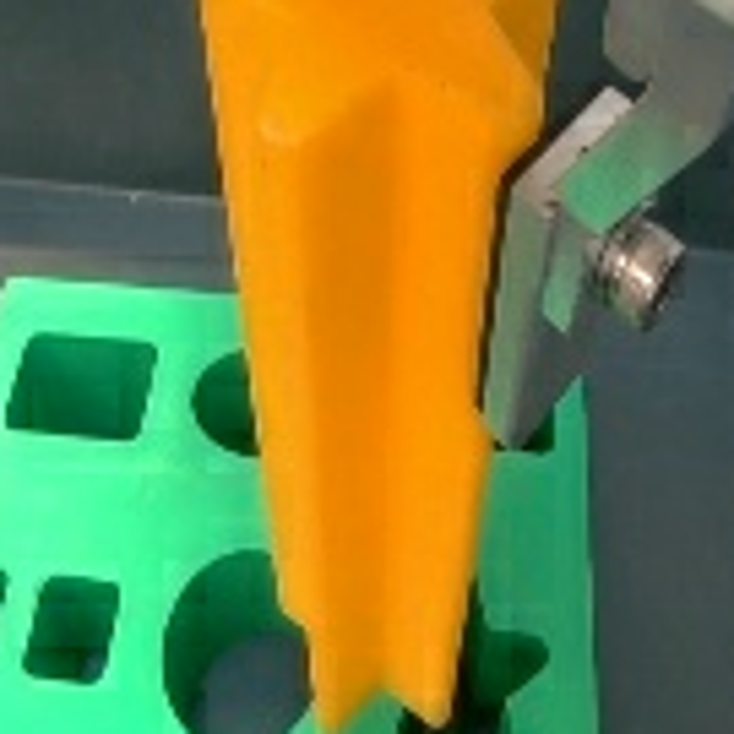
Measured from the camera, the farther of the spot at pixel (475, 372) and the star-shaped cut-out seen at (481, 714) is the star-shaped cut-out seen at (481, 714).
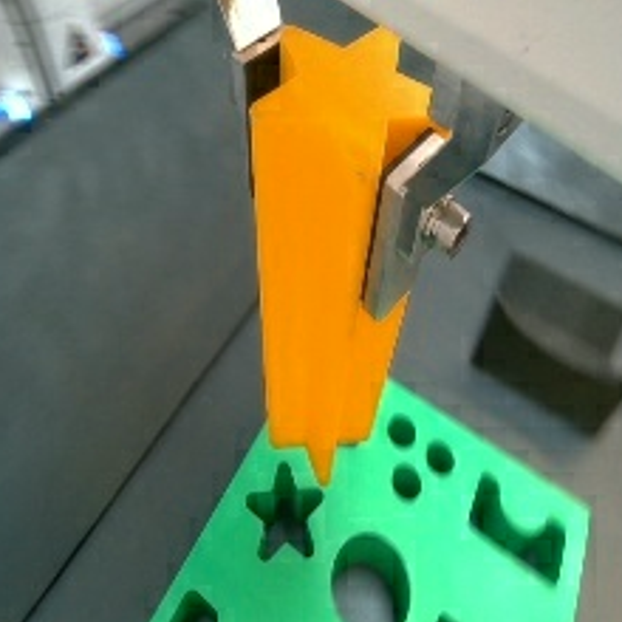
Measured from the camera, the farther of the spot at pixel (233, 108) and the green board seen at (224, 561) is the spot at pixel (233, 108).
